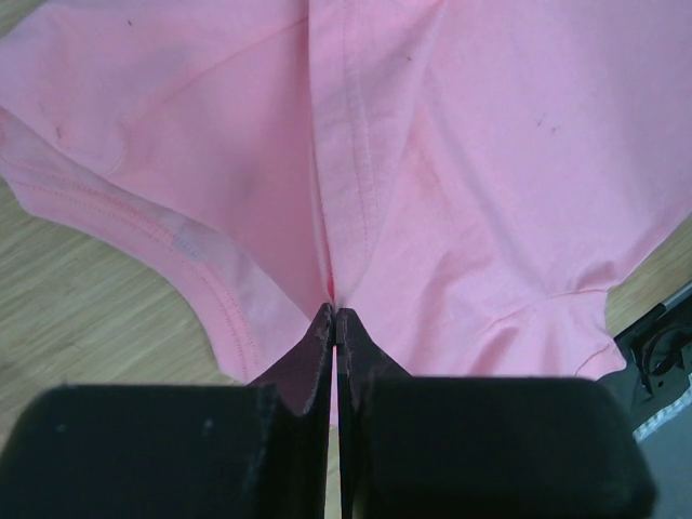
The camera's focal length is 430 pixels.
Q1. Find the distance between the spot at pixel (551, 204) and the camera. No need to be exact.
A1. 29 centimetres

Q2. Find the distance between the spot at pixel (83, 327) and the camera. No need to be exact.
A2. 22 centimetres

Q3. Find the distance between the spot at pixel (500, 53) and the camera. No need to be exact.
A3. 25 centimetres

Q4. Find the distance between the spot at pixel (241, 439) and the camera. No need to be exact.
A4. 3 centimetres

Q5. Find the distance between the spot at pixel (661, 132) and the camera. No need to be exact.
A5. 31 centimetres

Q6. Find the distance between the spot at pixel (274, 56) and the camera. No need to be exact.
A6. 21 centimetres

